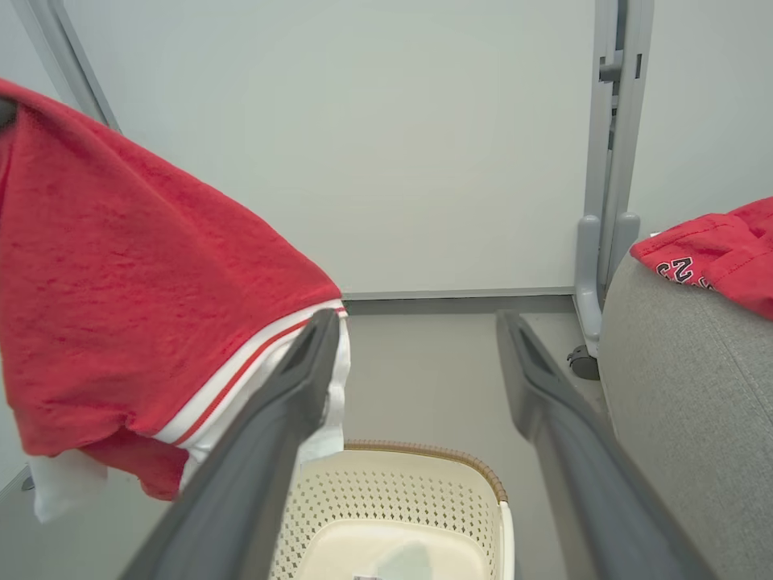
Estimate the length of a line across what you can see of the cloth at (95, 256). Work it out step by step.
Physical size ≈ 10.7 cm
Edge pixels: (2, 367), (173, 166)
Apparent size = √((173 - 2)² + (367 - 166)²) = 264 px
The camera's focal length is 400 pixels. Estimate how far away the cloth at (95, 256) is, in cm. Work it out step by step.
Depth = focal length × physical size / apparent size = 400 × 10.7 / 264 = 16.2 cm
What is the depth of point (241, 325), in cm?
18.2
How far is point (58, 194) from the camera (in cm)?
15.9
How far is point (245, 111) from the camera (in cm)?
77.1
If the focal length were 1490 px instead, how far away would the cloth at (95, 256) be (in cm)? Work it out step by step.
Depth = focal length × physical size / apparent size = 1490 × 10.7 / 264 = 60.4 cm
